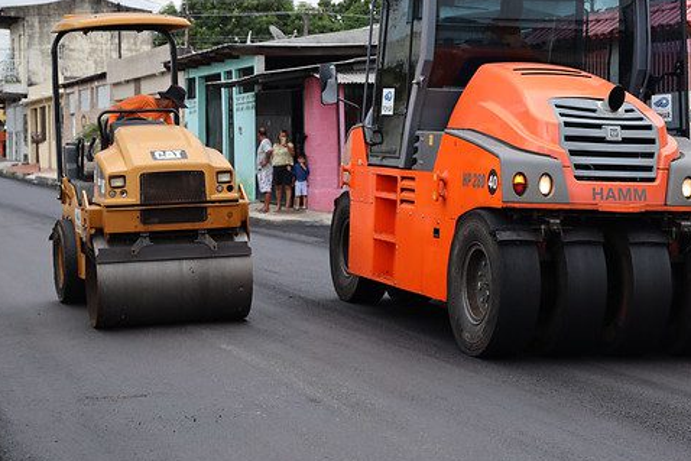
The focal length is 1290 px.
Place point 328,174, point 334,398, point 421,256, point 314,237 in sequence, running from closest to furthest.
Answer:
point 334,398 → point 421,256 → point 314,237 → point 328,174

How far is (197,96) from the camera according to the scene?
134ft

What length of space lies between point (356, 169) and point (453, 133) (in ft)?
7.73

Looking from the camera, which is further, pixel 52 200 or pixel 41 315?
pixel 52 200

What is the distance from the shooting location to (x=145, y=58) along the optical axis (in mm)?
44521

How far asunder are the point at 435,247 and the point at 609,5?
281 cm

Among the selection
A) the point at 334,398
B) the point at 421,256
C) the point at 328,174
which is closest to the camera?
the point at 334,398

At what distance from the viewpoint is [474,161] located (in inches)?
398

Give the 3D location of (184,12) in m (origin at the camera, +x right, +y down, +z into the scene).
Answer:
(-9.44, -12.79, 75.35)

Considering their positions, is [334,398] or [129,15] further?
[129,15]

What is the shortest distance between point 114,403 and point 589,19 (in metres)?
5.64

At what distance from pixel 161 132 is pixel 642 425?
19.5ft

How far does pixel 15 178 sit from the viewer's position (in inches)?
2019

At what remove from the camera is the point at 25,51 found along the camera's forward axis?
2935 inches

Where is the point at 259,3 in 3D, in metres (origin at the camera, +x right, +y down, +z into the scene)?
(-5.26, -13.87, 78.54)

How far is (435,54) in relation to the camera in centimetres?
1109

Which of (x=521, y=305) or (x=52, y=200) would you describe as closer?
(x=521, y=305)

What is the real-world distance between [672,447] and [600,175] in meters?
3.02

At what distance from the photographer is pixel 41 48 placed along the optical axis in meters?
74.3

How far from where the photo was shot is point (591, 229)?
9986mm

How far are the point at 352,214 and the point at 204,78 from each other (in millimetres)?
27510

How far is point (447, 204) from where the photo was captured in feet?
34.8

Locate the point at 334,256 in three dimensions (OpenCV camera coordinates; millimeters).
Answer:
(-115, 276, 13678)
